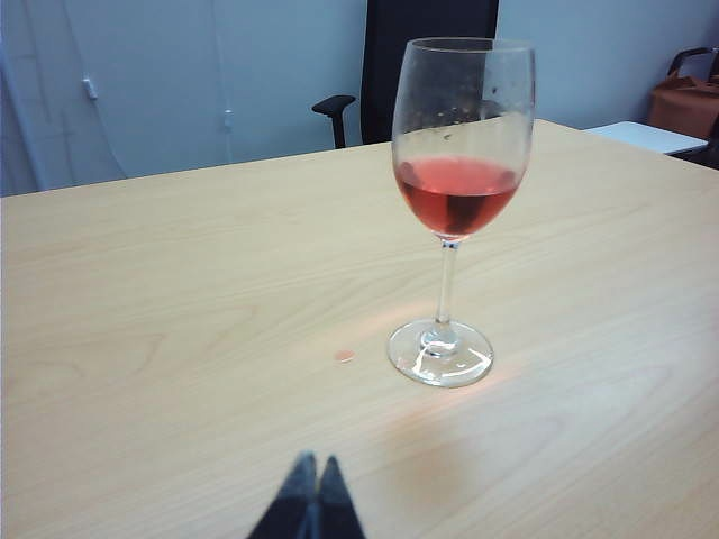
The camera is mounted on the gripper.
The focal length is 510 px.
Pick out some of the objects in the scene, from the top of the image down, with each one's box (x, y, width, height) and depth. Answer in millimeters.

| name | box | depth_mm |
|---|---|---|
| black office chair | [311, 0, 187, 148] | 1749 |
| wine glass | [388, 37, 147, 350] | 240 |
| brown leather bag | [648, 49, 71, 90] | 2529 |

